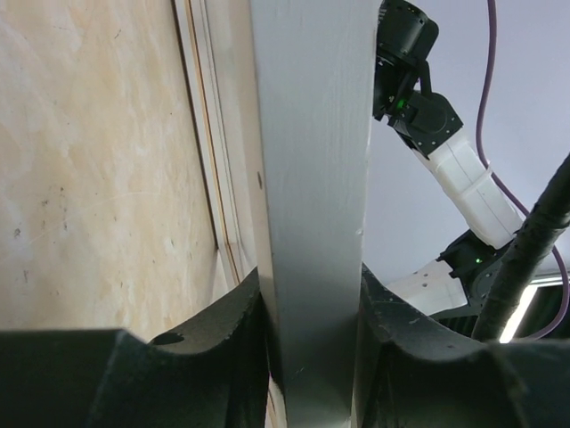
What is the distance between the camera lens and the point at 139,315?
193 millimetres

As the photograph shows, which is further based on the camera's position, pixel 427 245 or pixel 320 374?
pixel 427 245

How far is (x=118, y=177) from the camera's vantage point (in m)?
0.182

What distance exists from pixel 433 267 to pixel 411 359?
0.544 m

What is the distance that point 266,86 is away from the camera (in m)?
0.063

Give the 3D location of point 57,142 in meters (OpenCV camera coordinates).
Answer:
(-0.075, -0.024, 0.132)

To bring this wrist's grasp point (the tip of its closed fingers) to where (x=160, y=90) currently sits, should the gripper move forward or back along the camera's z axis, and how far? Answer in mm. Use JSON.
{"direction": "forward", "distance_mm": 123}

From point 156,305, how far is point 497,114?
74.6cm

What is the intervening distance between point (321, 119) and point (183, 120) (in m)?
0.298

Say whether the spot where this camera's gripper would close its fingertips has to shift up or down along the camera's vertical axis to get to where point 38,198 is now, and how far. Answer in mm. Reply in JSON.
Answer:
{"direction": "up", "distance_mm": 24}

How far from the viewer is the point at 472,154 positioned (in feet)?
1.519

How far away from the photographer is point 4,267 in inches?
4.01

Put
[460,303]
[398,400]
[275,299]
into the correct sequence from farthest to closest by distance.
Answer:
[460,303]
[275,299]
[398,400]

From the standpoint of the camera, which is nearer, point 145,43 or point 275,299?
point 275,299

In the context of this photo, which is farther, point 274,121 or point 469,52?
point 469,52

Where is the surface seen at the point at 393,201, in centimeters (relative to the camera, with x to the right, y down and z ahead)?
(23.4, -2.6, 81.6)

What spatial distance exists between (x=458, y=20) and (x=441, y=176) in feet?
1.054

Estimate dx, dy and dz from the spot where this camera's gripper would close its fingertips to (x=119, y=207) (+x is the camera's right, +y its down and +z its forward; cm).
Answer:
(-8.6, -2.2, 3.2)

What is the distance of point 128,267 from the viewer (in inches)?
7.31

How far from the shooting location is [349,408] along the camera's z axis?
0.110 metres

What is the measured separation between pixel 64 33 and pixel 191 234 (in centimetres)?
20.9

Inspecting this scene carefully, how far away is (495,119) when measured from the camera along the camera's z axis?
2.404 ft

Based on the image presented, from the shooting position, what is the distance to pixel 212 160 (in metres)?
0.452

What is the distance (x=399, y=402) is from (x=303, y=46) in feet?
0.196

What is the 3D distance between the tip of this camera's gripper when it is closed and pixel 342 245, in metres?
0.067

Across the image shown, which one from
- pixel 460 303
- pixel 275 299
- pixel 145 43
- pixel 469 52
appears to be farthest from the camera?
pixel 469 52

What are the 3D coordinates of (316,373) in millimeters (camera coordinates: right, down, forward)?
(8, 41, 100)
